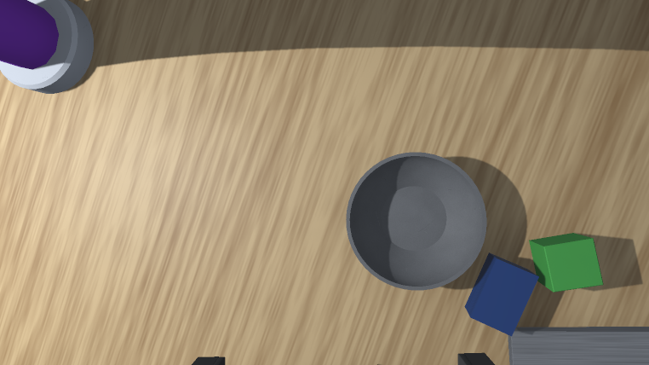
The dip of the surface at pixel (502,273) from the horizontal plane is 0°.
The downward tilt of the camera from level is 78°.
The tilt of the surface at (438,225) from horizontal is 0°.
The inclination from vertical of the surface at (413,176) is 52°.
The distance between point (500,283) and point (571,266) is 4.7 cm.
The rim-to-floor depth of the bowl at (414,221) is 2.6 cm.
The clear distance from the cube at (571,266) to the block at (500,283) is 0.5 cm.
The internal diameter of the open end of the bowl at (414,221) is 9.4 cm.
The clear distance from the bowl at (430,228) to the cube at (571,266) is 3.8 cm.
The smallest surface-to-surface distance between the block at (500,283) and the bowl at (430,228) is 1.4 cm.
